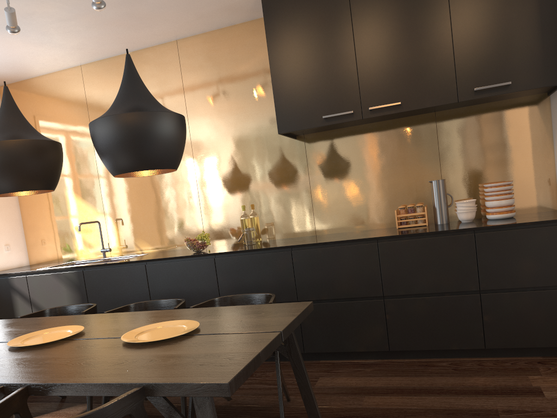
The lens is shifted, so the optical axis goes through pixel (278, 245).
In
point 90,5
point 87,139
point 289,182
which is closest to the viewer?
point 90,5

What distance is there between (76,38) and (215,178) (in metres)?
1.63

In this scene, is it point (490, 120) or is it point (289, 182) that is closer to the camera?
point (490, 120)

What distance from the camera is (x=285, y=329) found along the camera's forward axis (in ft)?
6.74

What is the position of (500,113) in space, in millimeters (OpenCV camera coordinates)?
(1679, -995, 3634)

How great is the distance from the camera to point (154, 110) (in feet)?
6.42

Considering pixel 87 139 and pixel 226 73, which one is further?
pixel 87 139

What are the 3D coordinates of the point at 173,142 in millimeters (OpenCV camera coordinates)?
(-444, -431, 2029)

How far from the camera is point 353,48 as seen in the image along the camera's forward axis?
345 centimetres

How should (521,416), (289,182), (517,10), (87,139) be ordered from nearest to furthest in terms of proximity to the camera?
1. (521,416)
2. (517,10)
3. (289,182)
4. (87,139)

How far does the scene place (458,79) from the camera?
326cm

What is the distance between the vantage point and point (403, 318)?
335 centimetres

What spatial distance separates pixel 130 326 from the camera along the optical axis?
2.46 meters

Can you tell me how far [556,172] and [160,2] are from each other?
3186 mm

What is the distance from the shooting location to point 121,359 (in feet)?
6.19

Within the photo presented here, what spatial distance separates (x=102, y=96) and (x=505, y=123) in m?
3.62

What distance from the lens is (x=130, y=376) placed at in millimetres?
1667

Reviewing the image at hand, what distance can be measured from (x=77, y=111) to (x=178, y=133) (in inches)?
129

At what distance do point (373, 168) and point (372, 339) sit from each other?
1.42m

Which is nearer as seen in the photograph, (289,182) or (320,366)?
(320,366)

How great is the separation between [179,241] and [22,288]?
1.46 metres

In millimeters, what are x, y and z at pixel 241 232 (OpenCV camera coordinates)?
(-336, -115, 4404)

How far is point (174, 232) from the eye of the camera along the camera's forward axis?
4615 mm
